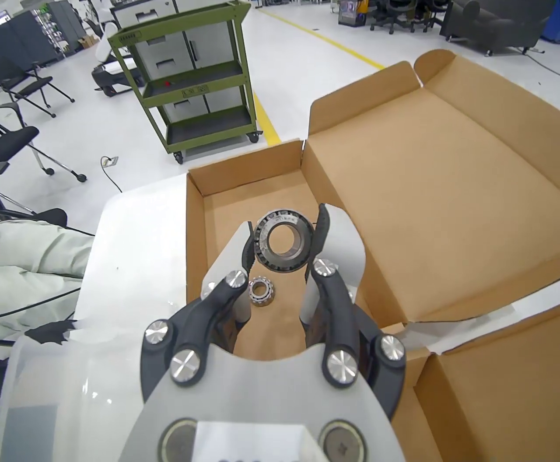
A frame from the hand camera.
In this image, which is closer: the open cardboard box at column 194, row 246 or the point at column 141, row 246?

the open cardboard box

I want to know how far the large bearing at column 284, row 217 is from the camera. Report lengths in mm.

128 mm

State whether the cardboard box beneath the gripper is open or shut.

Open

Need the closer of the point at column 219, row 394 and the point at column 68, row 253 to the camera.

the point at column 219, row 394

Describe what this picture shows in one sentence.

A two-fingered gripper holds a ring-shaped metal bearing above a cardboard box with a smaller bearing inside, in a room with a green cart and chairs in the background.

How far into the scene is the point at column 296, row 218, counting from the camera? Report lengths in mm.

128 mm

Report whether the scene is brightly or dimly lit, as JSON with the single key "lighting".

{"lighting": "bright"}

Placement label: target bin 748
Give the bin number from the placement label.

The bin number on the placement label is 748.

